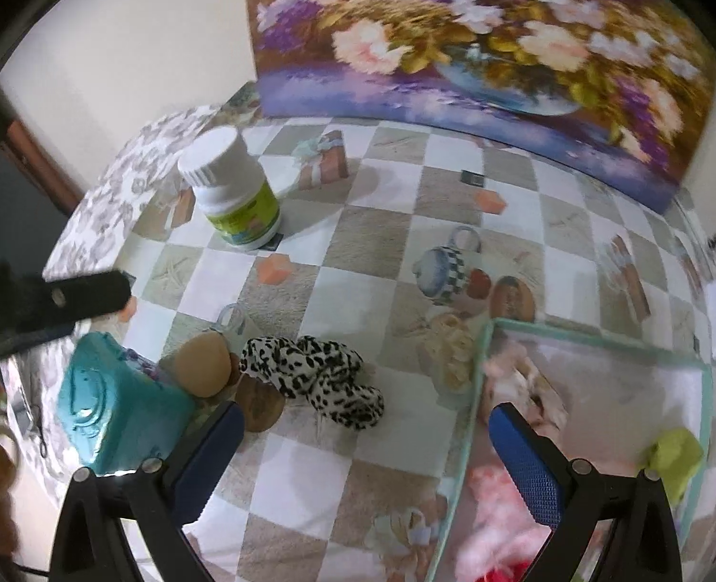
I need to know which is nearer the camera, point column 303, row 407 or point column 511, row 521. Answer in JSON. -> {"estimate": "point column 511, row 521"}
I need to know which is nearer the camera, point column 570, row 215 or point column 305, row 492. Answer in JSON. -> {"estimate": "point column 305, row 492"}
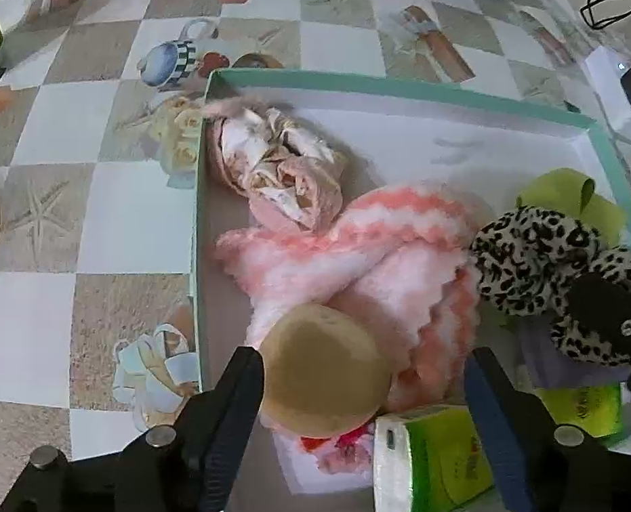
I need to know which is nearer the camera, point column 19, row 233 or point column 80, row 86. Answer in JSON. -> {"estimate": "point column 19, row 233"}
I need to know which is nearer the camera, point column 526, row 151 or point column 45, row 283. Answer in JSON. -> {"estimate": "point column 45, row 283"}
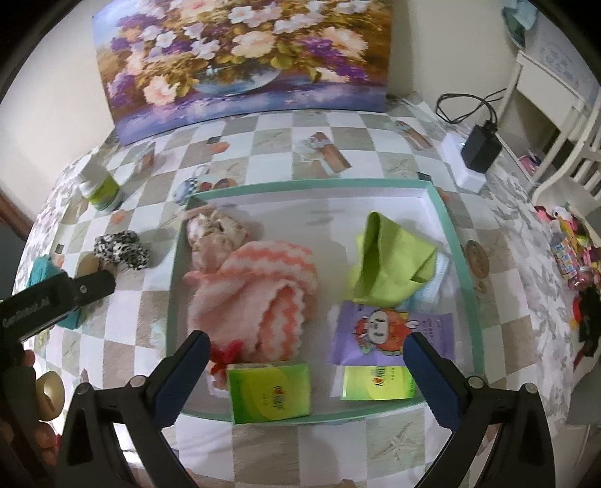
I need to know which is nearer the camera, point column 370, row 422 or point column 417, row 94. Answer in JSON. -> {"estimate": "point column 370, row 422"}
I need to know which is nearer the camera, point column 339, row 83 or point column 177, row 247. Answer in JSON. -> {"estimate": "point column 177, row 247"}
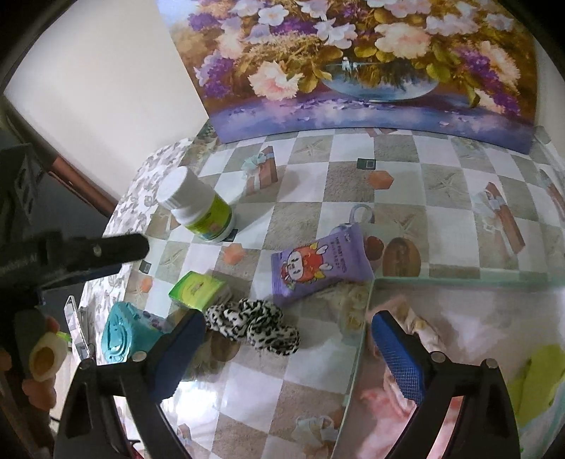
I need to know which is nearer the camera, point column 375, row 332 or point column 426, row 227. Answer in JSON. -> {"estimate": "point column 375, row 332"}
I need to know which is nearer the camera, point column 197, row 128 or point column 230, row 416. Answer in JSON. -> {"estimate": "point column 230, row 416"}
